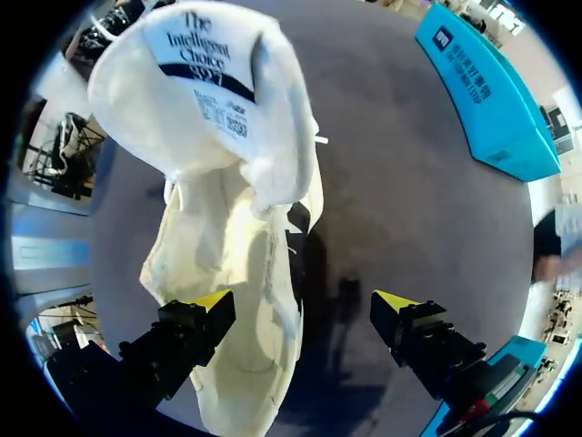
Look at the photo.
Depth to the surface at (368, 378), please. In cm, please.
17 centimetres

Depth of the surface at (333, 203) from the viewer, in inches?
7 inches

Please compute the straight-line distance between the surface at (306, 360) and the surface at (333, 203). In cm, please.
17 centimetres

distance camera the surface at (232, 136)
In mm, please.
71 millimetres

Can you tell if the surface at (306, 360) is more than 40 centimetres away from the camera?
No

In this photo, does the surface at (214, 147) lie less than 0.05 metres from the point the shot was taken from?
No

